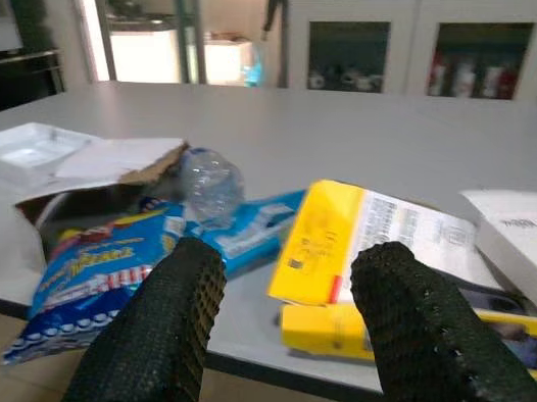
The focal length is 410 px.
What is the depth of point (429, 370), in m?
0.066
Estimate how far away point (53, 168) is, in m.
0.437
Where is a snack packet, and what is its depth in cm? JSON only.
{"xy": [100, 264], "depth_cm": 23.5}
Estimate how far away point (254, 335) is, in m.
0.247
